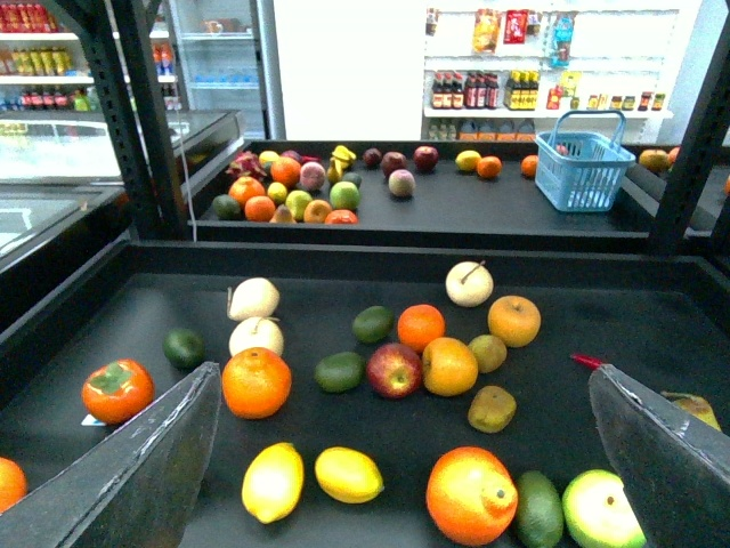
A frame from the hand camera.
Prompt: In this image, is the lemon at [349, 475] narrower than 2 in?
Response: No.

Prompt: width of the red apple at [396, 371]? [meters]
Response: 0.078 m.

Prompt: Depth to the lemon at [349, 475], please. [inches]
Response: 20.2 in.

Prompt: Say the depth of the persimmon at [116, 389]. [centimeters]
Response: 59.6 cm.

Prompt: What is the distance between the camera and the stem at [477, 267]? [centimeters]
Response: 84.0 cm.

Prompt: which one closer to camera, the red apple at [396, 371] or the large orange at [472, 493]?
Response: The large orange.

